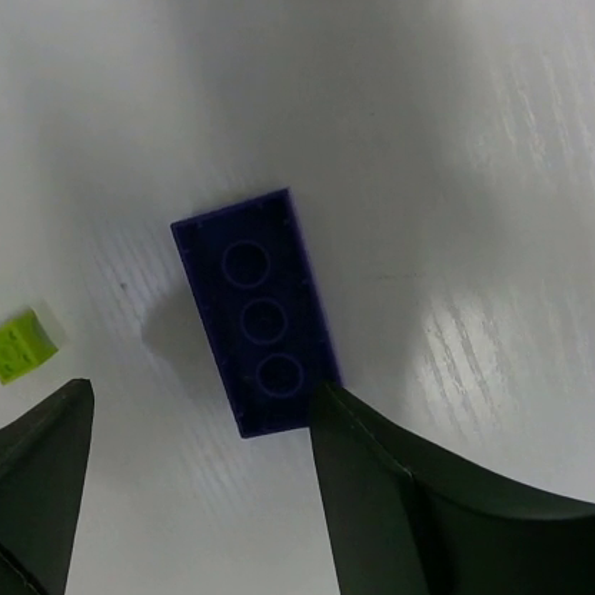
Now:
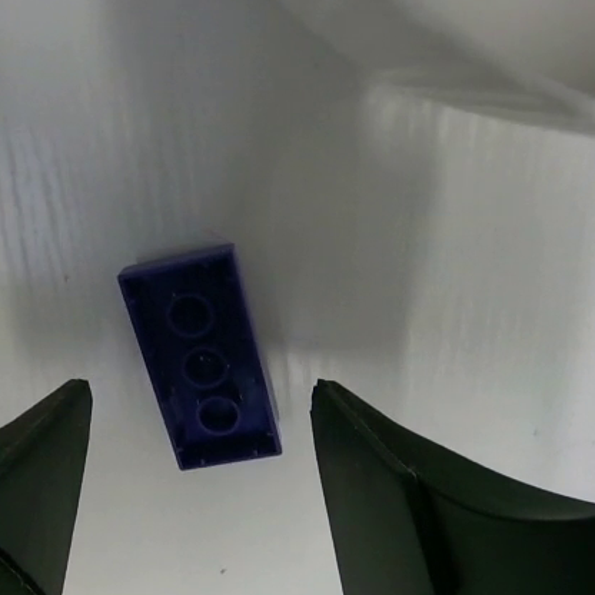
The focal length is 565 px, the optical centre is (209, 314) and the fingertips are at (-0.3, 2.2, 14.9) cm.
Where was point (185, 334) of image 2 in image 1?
[242, 284]
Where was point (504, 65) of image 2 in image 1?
out of view
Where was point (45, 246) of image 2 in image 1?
[101, 262]
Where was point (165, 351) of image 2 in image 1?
[222, 304]
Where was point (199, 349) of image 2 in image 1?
[258, 301]
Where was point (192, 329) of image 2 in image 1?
[249, 279]
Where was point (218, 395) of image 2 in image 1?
[278, 352]
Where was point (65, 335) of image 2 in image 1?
[136, 342]
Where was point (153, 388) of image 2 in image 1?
[211, 347]
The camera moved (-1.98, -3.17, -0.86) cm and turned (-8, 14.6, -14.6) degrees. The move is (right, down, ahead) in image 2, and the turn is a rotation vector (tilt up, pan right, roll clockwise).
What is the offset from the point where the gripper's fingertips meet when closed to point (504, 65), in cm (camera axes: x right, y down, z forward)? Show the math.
Same point in image 1: out of view, so can't triangulate
Estimated depth ≈ 13.4 cm
Right of the camera = (x − centre x) × depth / focal length = (504 − 209) × 13.4 / 565 = 7.0 cm
Down from the camera = (y − centre y) × depth / focal length = (65 − 314) × 13.4 / 565 = -5.9 cm
From the fingertips = (right, down, depth) − fingertips = (7.0, -5.9, 13.4) − (-0.3, 2.2, 14.9) = (7.3, -8.1, -1.5) cm
Between the fingers? no
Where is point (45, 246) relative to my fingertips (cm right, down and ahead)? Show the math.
Same point in image 1: (101, 262)
Lens distortion: small
With the camera's turn undone = (101, 262) rotated by (8, -14.6, 14.6) degrees = (-33, 125)
Disparity in y = 125 − 246 = -121 px
Pixels from centre = 125 − 314 = -189 px
Depth = (focal length × move down − pixels from centre × move ahead) / disparity = (565 × (-3.17) − (-189) × (-0.86)) / (-121) = (-1791.05 − 162.54) / (-121) = -1953.59 / (-121) = 16.1 cm
Right of the camera = (x − centre x) × depth / focal length = (45 − 209) × 16.1 / 565 = -4.7 cm
Down from the camera = (y − centre y) × depth / focal length = (246 − 314) × 16.1 / 565 = -1.9 cm
From the fingertips = (right, down, depth) − fingertips = (-4.7, -1.9, 16.1) − (-0.3, 2.2, 14.9) = (-4.4, -4.1, 1.2) cm
Between the fingers? no
